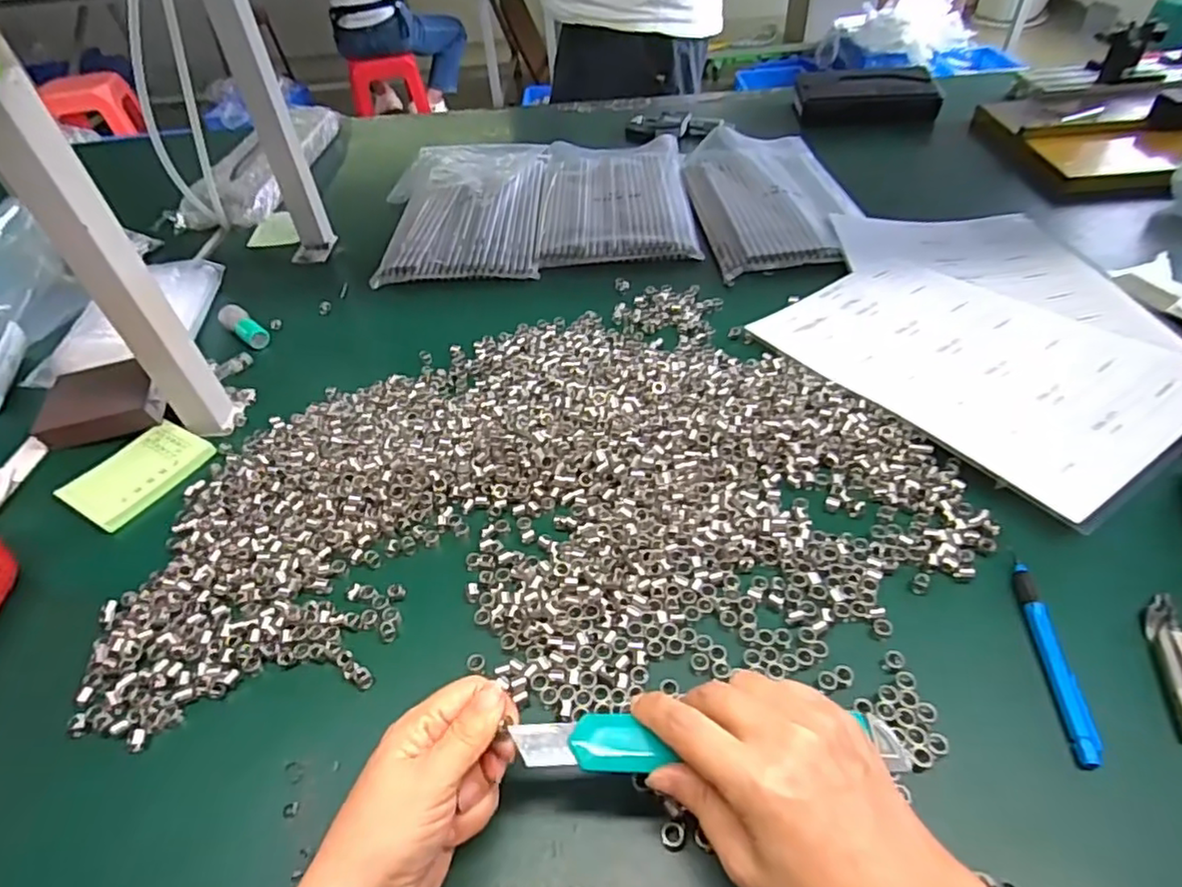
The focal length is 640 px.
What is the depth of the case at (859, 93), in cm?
98.4
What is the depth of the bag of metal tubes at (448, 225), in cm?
80.2
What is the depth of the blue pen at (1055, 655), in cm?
35.2
